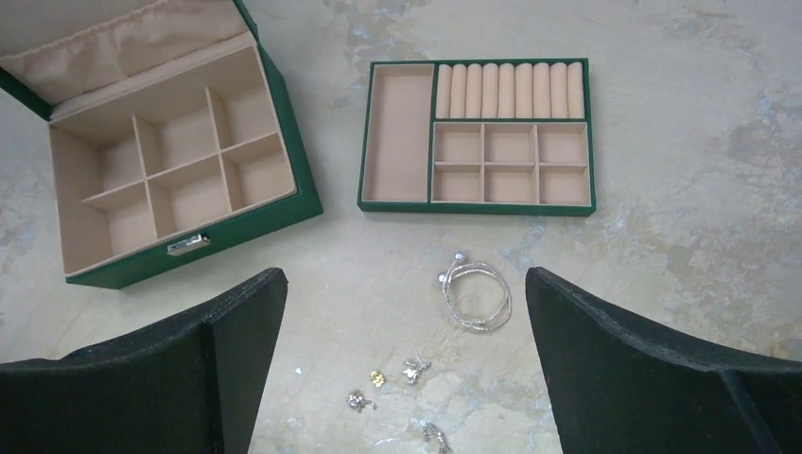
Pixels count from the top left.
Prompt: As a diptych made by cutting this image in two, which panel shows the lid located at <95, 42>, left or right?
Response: left

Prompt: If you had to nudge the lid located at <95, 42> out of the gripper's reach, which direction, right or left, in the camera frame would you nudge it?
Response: left

